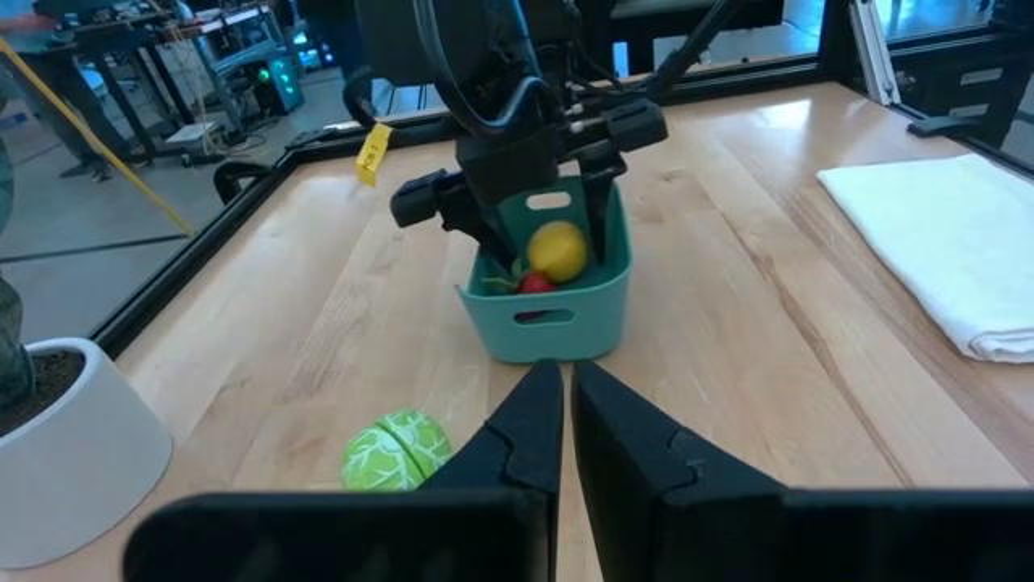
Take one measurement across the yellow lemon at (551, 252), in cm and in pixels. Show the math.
Actual span ≈ 4.2 cm
Opposite edges: (527, 252), (587, 252)
Span in pixels = 587 − 527 = 60 px
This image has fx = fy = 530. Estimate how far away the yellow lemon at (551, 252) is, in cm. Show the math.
Depth = focal length × actual span ÷ span in pixels = 530 × 4.2 ÷ 60 = 37.1 cm
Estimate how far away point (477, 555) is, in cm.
3.7
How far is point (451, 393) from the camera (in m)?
0.32
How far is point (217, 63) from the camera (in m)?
4.04
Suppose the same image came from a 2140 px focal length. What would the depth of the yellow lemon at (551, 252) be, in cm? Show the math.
Depth = focal length × actual span ÷ span in pixels = 2140 × 4.2 ÷ 60 = 149.8 cm
